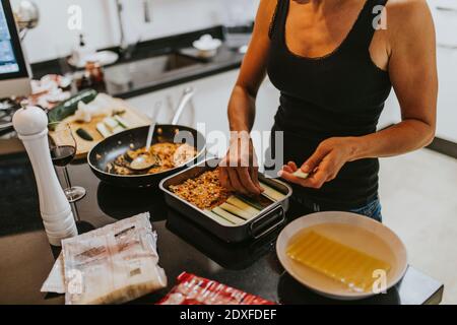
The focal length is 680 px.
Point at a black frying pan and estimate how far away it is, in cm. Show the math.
Pixel: (137, 143)
Edge pixels: (90, 167), (203, 136)
Size in the image = √((203 − 90)² + (167 − 136)²) = 117 px
True size ≈ 30.4 cm
Depth = focal length × true size / size in the image = 680 × 30.4 / 117 = 176.7 cm
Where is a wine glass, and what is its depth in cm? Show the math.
Pixel: (64, 155)
Edge pixels: (56, 123), (75, 201)
Size in the image = √((75 − 56)² + (201 − 123)²) = 80 px
True size ≈ 18.0 cm
Depth = focal length × true size / size in the image = 680 × 18.0 / 80 = 153.0 cm
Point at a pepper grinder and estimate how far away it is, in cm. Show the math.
Pixel: (45, 175)
Edge pixels: (26, 107), (60, 245)
Size in the image = √((60 − 26)² + (245 − 107)²) = 142 px
True size ≈ 29.0 cm
Depth = focal length × true size / size in the image = 680 × 29.0 / 142 = 138.9 cm
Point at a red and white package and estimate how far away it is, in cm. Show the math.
Pixel: (207, 294)
Edge pixels: (172, 289), (274, 304)
Size in the image = √((274 − 172)² + (304 − 289)²) = 103 px
True size ≈ 19.3 cm
Depth = focal length × true size / size in the image = 680 × 19.3 / 103 = 127.4 cm
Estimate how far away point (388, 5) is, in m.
1.438
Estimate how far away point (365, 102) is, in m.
1.558
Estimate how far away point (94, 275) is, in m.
1.295
